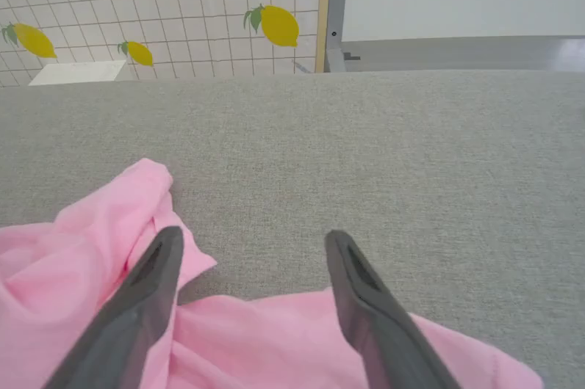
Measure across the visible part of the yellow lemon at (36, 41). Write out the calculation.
True span ≈ 11.6 cm
Edges: (7, 27), (53, 50)
Span in pixels = sqrt((53 - 7)^2 + (50 - 27)^2) = 51 px
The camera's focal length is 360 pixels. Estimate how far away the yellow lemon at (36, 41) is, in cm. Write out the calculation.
Depth = focal length * true span / span in pixels = 360 * 11.6 / 51 = 81.9 cm
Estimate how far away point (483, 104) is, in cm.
29.8
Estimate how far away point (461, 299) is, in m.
0.19
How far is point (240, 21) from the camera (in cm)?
79.8
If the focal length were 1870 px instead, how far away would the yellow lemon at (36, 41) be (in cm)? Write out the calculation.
Depth = focal length * true span / span in pixels = 1870 * 11.6 / 51 = 425.3 cm
